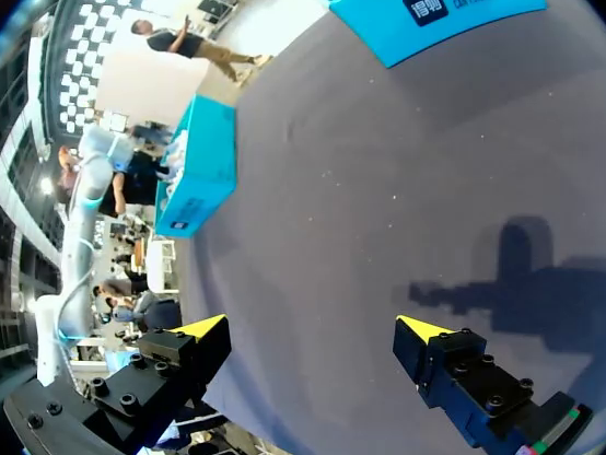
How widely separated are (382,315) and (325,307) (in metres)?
0.089

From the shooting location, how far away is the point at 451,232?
0.206 metres

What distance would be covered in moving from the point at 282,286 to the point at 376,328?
181 mm

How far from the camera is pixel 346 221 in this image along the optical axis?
304 mm

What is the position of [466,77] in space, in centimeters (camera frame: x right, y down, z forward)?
(20.2, -19.4, 18.8)

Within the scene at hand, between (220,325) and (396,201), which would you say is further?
(396,201)

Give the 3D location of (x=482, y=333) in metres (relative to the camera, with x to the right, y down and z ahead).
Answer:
(0.183, 0.107, 0.163)

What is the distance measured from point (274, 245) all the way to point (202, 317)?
1.423 ft

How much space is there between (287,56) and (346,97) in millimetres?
299

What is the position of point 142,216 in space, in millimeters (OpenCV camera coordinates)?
(-4160, -336, 4919)

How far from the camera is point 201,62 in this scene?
4183 millimetres

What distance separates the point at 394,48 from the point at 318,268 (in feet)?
1.129

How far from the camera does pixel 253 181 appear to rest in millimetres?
483

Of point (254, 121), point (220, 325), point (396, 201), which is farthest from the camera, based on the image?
point (254, 121)

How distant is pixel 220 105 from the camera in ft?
1.943

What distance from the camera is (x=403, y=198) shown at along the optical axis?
25.0 centimetres

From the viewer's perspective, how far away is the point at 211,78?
12.985 ft

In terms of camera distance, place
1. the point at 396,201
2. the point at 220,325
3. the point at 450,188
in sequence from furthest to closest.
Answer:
the point at 396,201 → the point at 450,188 → the point at 220,325

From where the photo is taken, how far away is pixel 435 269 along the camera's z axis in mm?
214

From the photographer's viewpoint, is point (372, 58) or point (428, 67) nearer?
point (428, 67)

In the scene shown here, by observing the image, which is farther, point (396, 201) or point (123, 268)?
point (123, 268)

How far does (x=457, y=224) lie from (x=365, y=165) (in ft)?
0.468

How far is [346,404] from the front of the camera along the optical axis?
0.262 meters
